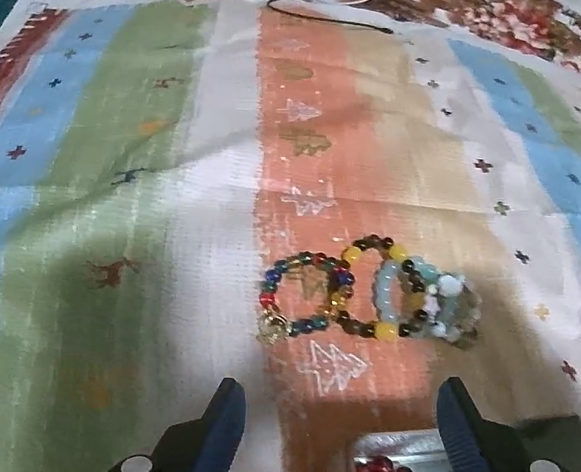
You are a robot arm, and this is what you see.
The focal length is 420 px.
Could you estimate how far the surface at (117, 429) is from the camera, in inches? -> Maybe 8.0 in.
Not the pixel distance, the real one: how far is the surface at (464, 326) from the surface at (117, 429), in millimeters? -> About 242 mm apart.
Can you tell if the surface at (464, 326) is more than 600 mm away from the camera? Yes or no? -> No.
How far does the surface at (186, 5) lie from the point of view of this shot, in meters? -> Close to 0.554 m.
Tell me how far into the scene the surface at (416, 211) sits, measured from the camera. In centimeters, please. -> Roughly 35.1 cm from the viewpoint.
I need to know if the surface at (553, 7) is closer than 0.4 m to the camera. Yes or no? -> No.
